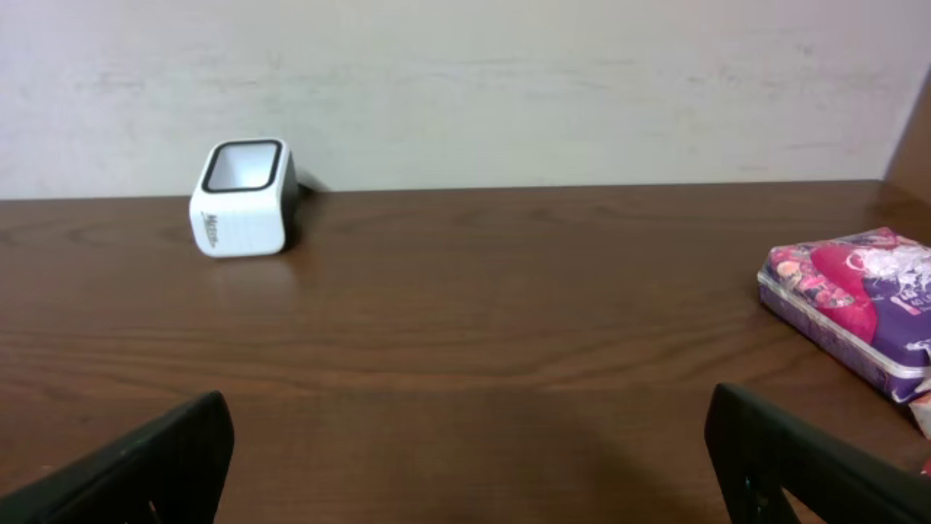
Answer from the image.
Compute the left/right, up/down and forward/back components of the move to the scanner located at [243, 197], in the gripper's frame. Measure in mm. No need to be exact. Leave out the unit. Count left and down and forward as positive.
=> [207, 58, 352]
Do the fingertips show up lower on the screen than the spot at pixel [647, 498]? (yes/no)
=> no
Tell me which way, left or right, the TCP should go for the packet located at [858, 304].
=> right
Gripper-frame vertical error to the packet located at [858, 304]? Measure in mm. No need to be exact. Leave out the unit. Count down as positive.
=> 87
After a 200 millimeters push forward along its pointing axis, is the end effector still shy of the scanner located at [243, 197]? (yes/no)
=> yes
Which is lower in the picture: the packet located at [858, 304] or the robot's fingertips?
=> the robot's fingertips
